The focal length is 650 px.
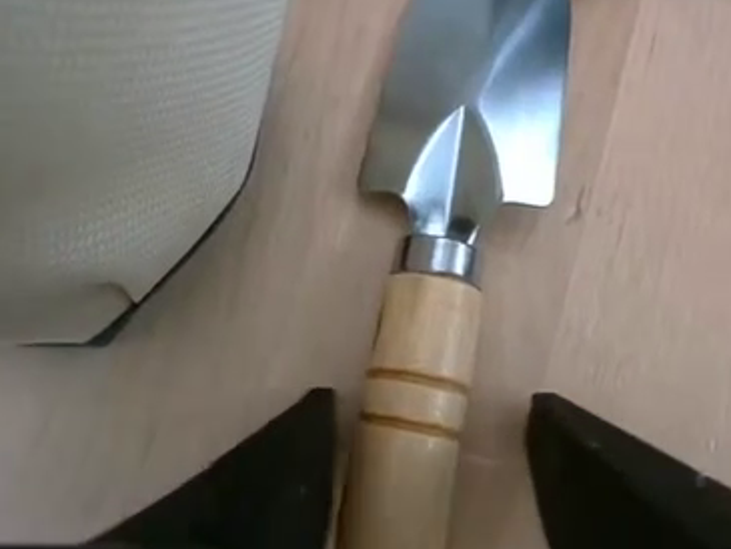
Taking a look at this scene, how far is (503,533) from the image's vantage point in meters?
0.099

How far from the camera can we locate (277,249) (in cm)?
10.8

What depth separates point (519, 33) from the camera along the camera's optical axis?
10.9 cm

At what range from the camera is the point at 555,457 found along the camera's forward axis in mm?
91

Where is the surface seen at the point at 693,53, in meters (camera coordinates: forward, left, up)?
(0.117, -0.059, 0.039)

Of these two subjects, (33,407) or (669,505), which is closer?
(669,505)

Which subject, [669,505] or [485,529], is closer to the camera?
[669,505]

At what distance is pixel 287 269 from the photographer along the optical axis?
0.107 meters

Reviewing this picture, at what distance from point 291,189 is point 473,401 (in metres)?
0.046

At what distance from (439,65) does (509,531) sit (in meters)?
0.077

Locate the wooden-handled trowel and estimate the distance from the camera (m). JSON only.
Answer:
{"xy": [423, 373], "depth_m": 0.097}

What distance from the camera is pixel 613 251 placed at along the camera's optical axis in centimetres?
10.7

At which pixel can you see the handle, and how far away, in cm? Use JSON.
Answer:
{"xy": [413, 449], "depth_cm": 9.5}

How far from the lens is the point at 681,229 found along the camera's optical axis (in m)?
0.109

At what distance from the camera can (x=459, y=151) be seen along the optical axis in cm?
10.6

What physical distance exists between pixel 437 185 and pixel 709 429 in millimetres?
59

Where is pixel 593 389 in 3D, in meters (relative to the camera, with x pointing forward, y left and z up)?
(0.103, -0.037, -0.019)
